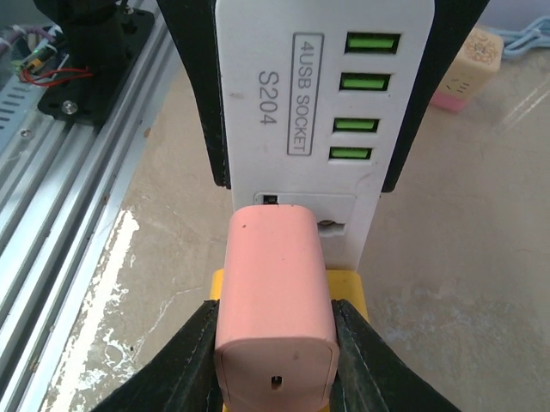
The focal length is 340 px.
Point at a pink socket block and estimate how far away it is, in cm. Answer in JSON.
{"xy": [278, 351], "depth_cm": 6.8}
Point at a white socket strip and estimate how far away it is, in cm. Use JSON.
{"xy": [285, 59], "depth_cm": 8.4}
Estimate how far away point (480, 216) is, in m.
0.38
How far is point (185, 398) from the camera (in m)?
0.06
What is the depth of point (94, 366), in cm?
26.0
